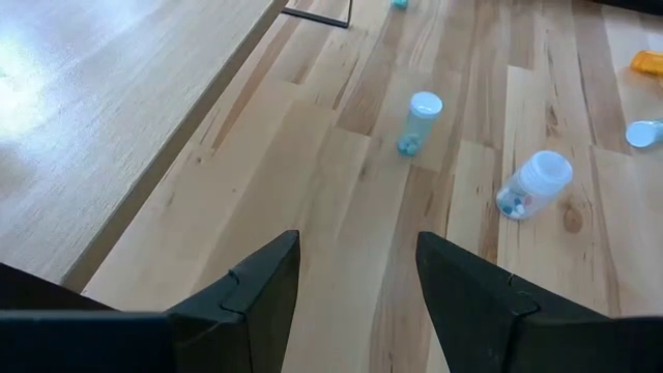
- axial distance tip to the white cap @ x=427, y=105 (meters): 0.192
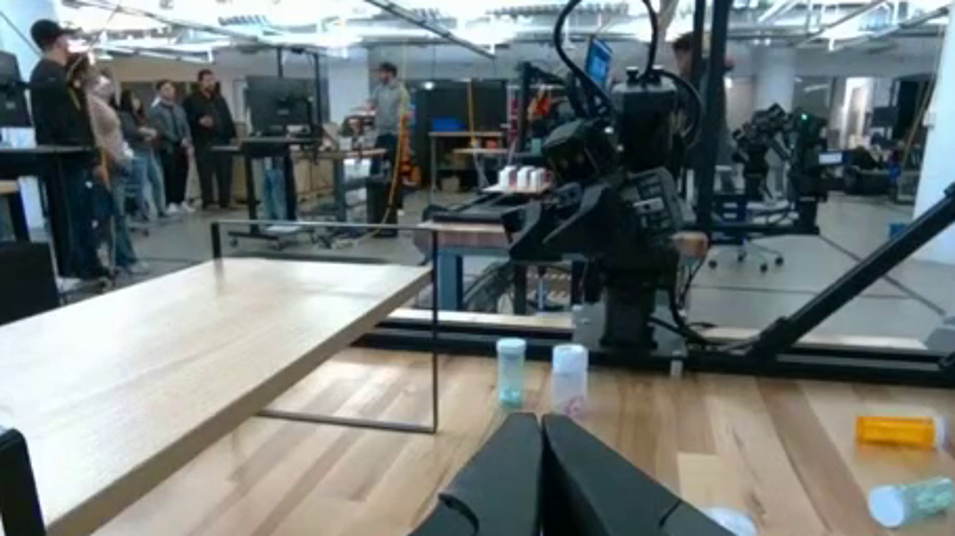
- axial distance tip to the white cap @ x=886, y=495 (meters): 0.294
